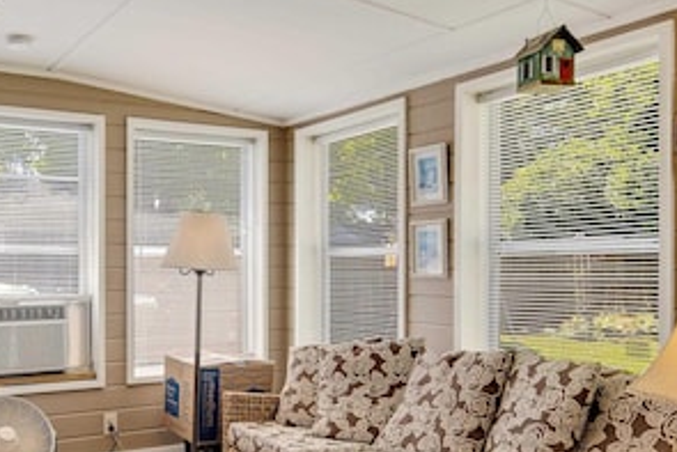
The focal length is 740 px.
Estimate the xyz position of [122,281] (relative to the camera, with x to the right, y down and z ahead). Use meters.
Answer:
(-1.30, 0.33, 4.27)

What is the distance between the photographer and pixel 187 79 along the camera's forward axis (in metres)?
4.16

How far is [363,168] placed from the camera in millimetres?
4593

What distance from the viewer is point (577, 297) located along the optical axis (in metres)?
3.47

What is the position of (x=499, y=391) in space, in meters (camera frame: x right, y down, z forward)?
(0.64, 0.68, 3.13)

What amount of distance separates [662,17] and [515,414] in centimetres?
162

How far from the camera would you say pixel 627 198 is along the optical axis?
3307 millimetres

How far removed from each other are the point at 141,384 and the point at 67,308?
660mm

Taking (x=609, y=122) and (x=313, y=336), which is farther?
(x=313, y=336)

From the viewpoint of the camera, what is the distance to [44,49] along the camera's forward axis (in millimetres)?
3654

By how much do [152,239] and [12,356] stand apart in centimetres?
111

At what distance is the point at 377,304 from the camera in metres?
4.41

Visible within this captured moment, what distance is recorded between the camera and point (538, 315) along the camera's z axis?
11.9 feet

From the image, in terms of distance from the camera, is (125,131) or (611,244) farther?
(125,131)

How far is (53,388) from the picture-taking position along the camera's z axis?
3961mm

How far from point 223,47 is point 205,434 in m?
2.07

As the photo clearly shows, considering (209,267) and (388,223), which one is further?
(388,223)

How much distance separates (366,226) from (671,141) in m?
1.83

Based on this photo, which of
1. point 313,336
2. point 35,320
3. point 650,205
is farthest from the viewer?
point 313,336

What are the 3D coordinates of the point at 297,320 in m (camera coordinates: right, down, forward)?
(-0.28, 0.62, 4.85)

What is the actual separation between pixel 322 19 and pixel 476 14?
0.63 m

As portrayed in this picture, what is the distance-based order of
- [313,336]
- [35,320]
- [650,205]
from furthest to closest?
[313,336]
[35,320]
[650,205]

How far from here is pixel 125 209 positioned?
4.31 metres
